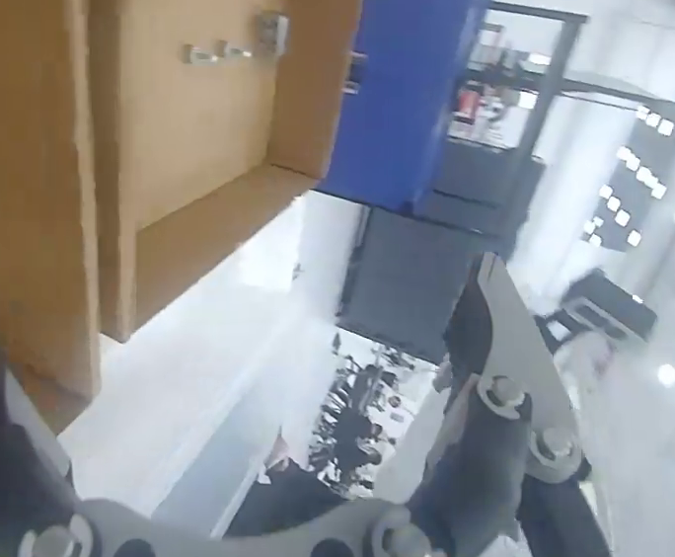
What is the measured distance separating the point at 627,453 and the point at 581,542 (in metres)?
9.280

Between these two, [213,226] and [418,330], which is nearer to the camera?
[213,226]

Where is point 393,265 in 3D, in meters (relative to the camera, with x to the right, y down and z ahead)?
(0.575, -0.148, 5.195)

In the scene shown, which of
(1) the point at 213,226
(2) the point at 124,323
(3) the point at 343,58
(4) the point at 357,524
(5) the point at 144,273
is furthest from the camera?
(3) the point at 343,58

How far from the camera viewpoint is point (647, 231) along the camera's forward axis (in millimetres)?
7736

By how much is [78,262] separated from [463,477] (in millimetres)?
158

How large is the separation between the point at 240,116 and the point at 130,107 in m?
0.244

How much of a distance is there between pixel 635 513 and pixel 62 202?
356.93 inches

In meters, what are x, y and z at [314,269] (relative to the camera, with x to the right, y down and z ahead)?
(-0.207, -0.085, 4.255)

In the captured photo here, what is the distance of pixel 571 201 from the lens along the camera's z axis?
7611 mm

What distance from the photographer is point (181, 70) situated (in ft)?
0.952

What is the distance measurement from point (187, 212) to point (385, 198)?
1001 mm

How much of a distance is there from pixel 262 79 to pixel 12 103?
1.000 feet

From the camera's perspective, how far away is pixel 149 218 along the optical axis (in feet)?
1.009

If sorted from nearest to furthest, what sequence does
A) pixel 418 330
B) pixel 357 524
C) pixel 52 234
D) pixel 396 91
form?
pixel 357 524 → pixel 52 234 → pixel 396 91 → pixel 418 330

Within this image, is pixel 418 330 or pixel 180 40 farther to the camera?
pixel 418 330

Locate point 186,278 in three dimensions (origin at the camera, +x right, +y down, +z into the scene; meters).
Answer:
(-0.091, 0.001, 0.278)

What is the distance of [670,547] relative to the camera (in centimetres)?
674.6

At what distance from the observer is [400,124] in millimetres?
1208

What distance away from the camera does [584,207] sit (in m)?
7.603

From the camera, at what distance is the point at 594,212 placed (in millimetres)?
7649

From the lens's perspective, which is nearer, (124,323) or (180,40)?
(124,323)

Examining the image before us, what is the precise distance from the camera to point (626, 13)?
21.756 ft
